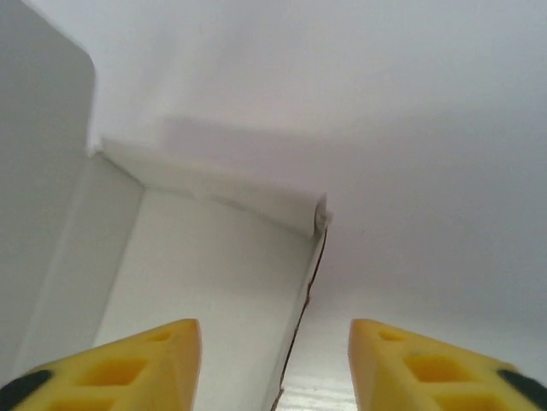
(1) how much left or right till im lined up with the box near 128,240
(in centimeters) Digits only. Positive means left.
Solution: +7.7
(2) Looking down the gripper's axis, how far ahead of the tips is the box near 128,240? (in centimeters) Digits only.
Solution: 7.8
